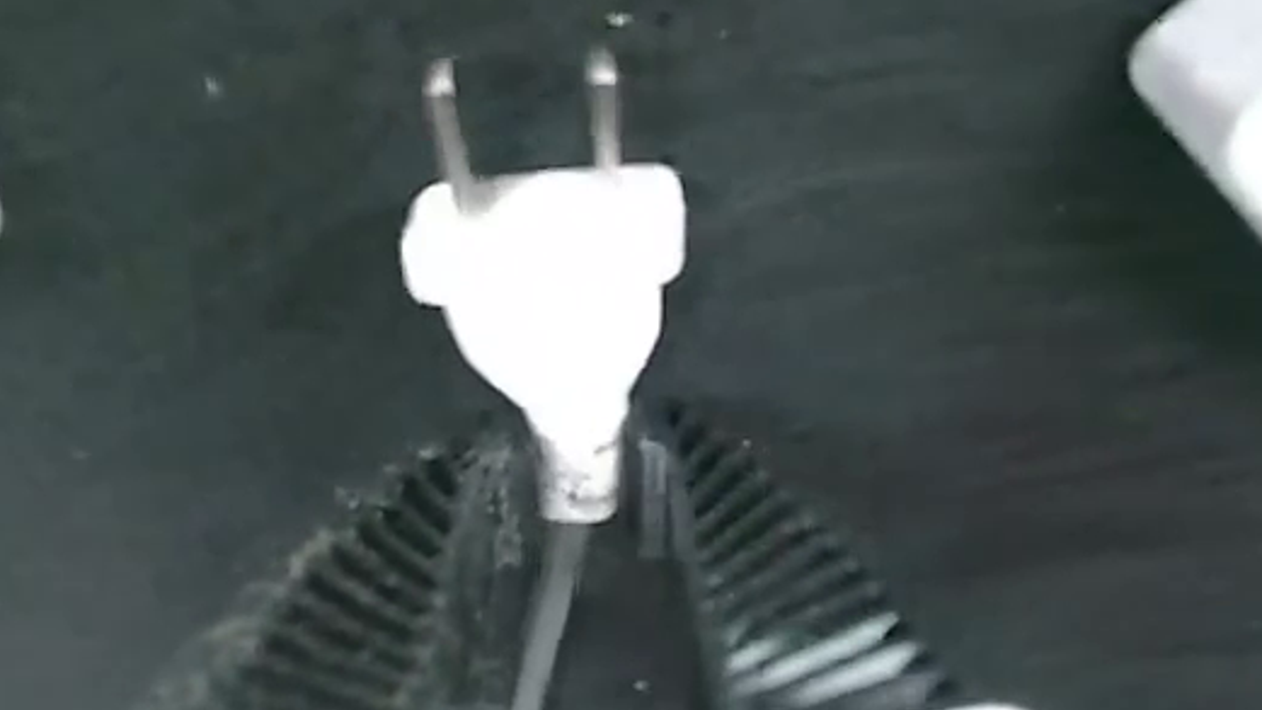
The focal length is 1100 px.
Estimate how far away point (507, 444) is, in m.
0.114
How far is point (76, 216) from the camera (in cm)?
10.5
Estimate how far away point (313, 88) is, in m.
0.096
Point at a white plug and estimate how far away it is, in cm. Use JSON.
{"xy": [548, 265], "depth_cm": 9.7}
